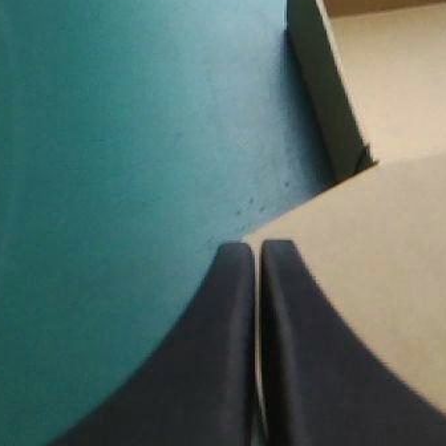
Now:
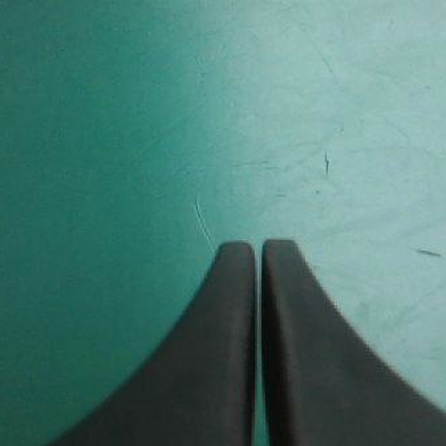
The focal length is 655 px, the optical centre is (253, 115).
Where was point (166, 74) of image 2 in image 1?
hidden
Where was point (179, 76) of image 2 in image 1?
hidden
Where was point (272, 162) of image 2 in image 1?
hidden
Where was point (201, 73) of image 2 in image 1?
hidden
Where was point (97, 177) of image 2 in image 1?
hidden
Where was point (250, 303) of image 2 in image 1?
on the gripper
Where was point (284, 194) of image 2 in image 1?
out of view
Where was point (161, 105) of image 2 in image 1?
hidden
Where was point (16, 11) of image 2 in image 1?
[61, 304]
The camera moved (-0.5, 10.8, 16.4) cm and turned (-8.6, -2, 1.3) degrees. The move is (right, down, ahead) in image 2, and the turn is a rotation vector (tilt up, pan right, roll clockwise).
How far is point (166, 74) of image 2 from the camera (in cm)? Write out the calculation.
Match in image 1: hidden, so can't triangulate
Depth ≈ 28.2 cm
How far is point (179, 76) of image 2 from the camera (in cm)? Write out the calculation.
Match in image 1: hidden, so can't triangulate
Depth ≈ 28.1 cm
